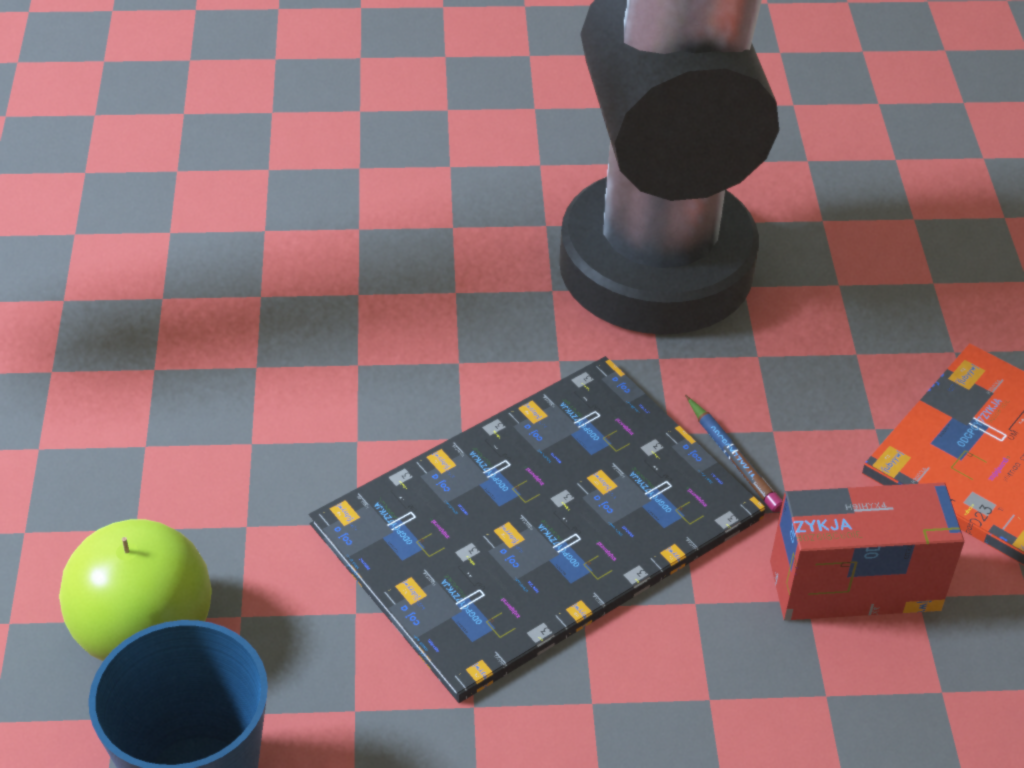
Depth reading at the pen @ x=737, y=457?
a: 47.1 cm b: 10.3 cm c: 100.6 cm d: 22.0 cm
c
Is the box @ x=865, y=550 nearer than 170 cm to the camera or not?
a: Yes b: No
a
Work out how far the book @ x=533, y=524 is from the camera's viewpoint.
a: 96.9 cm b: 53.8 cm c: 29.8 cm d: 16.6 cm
a
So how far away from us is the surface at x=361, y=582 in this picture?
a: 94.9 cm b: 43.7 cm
a
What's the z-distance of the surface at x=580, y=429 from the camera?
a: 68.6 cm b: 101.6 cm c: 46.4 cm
b
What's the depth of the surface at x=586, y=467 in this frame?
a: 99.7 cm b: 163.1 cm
a
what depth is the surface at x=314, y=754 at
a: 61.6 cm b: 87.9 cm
b
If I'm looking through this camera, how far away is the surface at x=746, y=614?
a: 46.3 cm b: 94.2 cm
b
